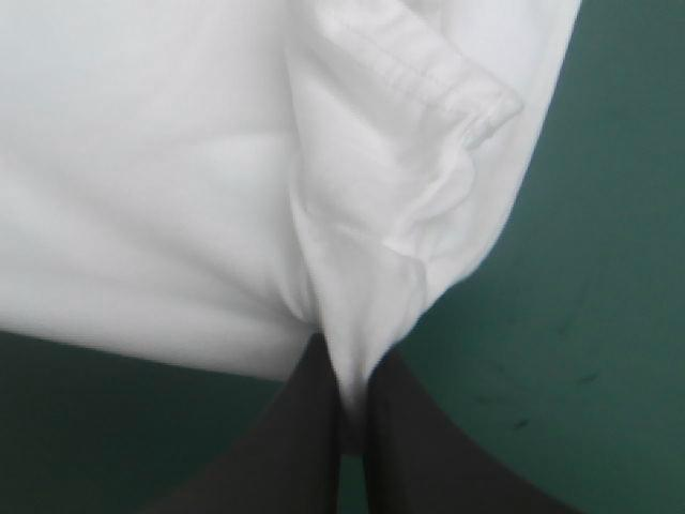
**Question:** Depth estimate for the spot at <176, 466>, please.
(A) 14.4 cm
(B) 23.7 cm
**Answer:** (B) 23.7 cm

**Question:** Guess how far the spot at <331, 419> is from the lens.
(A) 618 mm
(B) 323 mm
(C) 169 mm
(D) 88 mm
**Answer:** (D) 88 mm

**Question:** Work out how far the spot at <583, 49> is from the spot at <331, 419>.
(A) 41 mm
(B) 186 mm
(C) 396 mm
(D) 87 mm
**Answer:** (B) 186 mm

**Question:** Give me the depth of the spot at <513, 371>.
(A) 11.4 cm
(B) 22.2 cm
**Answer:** (B) 22.2 cm

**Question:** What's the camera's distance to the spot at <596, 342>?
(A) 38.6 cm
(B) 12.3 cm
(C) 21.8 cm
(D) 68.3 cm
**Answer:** (C) 21.8 cm

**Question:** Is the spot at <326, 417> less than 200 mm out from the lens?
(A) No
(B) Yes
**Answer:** (B) Yes

